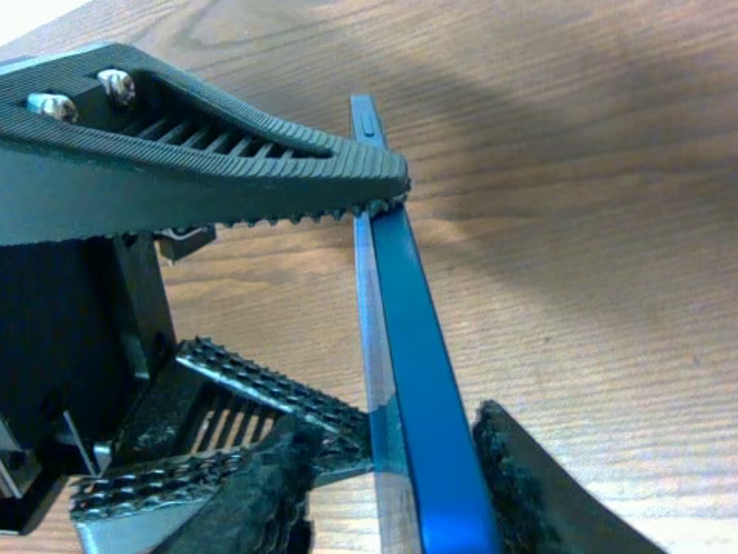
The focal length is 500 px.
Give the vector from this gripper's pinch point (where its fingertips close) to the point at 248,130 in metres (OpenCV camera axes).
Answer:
(-0.026, -0.064, 0.006)

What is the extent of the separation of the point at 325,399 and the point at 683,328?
206mm

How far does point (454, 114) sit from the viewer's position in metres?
0.34

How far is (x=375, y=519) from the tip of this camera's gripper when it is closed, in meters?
0.23

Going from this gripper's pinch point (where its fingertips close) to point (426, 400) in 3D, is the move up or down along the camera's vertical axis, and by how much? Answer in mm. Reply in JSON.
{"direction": "up", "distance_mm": 18}

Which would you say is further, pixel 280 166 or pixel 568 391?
pixel 568 391

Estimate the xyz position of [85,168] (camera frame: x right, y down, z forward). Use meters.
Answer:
(-0.042, -0.016, 0.074)

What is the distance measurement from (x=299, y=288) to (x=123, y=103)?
0.833 ft

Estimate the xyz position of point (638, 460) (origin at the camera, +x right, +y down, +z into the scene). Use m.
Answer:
(0.139, 0.094, 0.253)

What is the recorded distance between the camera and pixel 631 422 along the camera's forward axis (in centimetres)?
25.8

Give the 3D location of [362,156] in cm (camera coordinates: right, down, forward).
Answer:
(-0.1, -2.4, 9.7)

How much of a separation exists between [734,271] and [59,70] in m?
0.30

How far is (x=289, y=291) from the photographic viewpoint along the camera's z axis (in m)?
0.35

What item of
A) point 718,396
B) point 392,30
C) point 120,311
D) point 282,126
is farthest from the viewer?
point 392,30

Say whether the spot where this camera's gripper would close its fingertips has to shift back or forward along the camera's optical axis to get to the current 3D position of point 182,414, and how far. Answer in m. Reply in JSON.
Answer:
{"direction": "forward", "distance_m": 0.055}

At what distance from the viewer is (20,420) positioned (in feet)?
0.33

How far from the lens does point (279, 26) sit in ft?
1.37

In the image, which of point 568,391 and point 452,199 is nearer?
point 568,391

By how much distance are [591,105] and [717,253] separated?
0.377 ft

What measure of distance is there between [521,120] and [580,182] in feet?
0.19

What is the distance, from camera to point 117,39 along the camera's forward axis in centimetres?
49.3

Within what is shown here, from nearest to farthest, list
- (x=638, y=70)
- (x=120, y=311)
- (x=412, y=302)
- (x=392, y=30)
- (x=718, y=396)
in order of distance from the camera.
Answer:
(x=412, y=302), (x=120, y=311), (x=718, y=396), (x=638, y=70), (x=392, y=30)

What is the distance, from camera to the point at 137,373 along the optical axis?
0.490ft

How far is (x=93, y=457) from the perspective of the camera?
0.13 meters

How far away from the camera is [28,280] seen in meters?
0.10

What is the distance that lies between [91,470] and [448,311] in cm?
21.6

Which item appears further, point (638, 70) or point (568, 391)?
point (638, 70)
